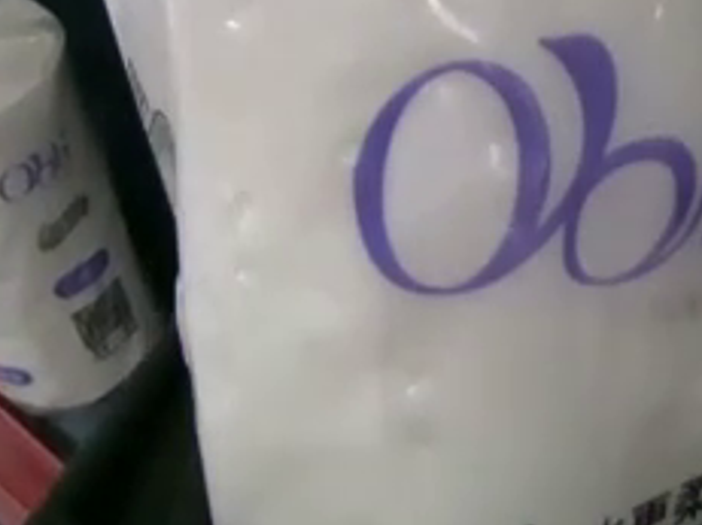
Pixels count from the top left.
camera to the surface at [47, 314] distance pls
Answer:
39.0 centimeters
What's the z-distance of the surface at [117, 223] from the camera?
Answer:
38.7 centimeters
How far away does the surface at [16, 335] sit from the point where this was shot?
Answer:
39.8 centimeters
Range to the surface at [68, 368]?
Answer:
41.7 centimeters
